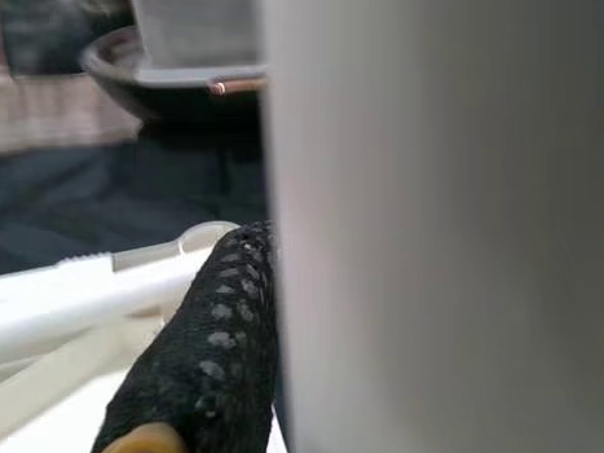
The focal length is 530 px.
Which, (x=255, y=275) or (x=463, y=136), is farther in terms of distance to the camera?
(x=255, y=275)

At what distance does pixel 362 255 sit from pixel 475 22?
2.9cm

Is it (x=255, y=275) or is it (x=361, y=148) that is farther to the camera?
(x=255, y=275)

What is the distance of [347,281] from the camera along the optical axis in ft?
0.21

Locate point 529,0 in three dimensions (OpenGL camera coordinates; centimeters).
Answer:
(2.1, 2.1, -4.5)

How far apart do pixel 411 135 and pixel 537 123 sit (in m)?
0.01

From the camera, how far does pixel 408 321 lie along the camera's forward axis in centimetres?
6.2

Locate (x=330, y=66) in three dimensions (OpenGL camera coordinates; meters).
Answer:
(0.003, 0.018, -0.056)

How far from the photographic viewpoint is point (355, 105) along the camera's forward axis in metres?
0.06

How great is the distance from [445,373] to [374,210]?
22mm

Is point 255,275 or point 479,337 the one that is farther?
point 255,275

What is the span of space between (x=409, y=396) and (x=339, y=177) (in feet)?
0.10

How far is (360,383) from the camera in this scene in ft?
0.22

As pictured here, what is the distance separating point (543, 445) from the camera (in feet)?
0.21

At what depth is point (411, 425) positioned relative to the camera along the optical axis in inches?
2.64

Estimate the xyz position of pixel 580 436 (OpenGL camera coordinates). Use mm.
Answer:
(35, -26, -64)

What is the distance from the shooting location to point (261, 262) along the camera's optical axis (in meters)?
0.09

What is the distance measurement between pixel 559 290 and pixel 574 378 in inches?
0.48

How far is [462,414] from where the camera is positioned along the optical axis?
64 millimetres

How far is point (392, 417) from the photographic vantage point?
0.222ft
